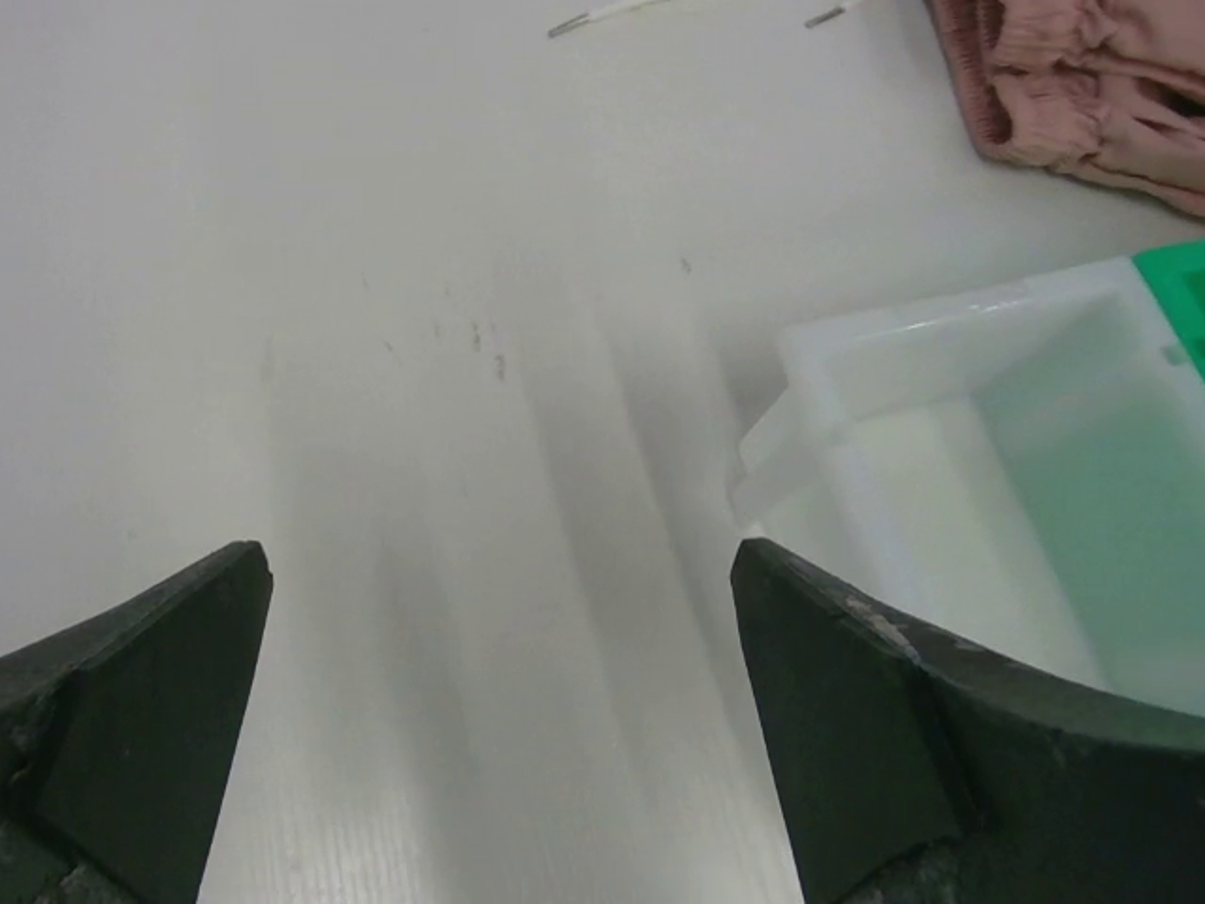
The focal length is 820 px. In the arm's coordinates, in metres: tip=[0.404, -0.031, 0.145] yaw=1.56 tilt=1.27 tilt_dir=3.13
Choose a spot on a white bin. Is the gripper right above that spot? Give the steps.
White bin: pixel (993, 456)
Where the gripper would land: (494, 662)
Error right in the image ≈ 0.188 m
Error up in the image ≈ 0.076 m
Image right, in the arm's axes = (cos(yaw), sin(yaw)) = (cos(1.56), sin(1.56)) = (0.011, 1.000)
Image up, in the arm's axes = (-sin(yaw), cos(yaw)) = (-1.000, 0.011)
Move = error right × image right + error up × image up = 0.188 × (0.011, 1.000) + 0.076 × (-1.000, 0.011) = (-0.074, 0.189) m
New position = tip + move = (0.404, -0.031) + (-0.074, 0.189) = (0.330, 0.158) m
Distance to move = √((-0.074)² + 0.189²) = 0.203 m
Lined up (within 0.02 m)? 0.203 ≥ 0.02, so no
